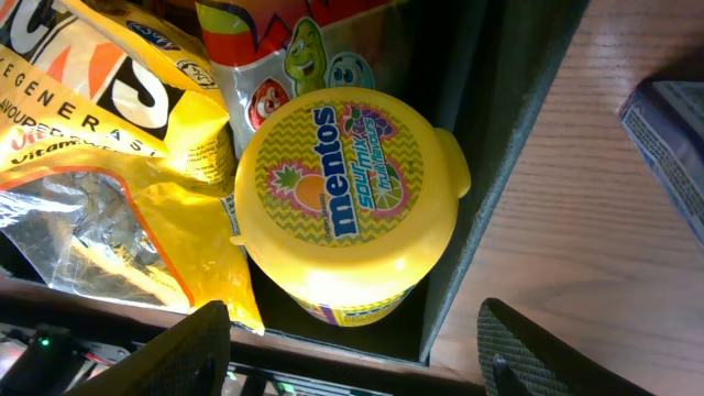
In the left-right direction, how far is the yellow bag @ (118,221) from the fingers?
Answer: It comes to 0.073 metres left.
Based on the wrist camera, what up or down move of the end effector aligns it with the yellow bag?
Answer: 0.017 metres up.
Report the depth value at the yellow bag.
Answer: Estimated at 0.112 metres.
